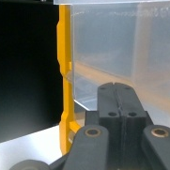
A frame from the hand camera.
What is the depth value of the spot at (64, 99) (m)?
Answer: 0.31
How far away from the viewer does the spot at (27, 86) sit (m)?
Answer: 1.22
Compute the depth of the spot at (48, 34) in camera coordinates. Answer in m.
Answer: 1.22
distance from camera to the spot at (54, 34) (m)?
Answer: 1.25
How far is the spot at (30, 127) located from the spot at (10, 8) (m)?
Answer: 0.70
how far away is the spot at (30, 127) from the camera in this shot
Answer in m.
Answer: 1.30
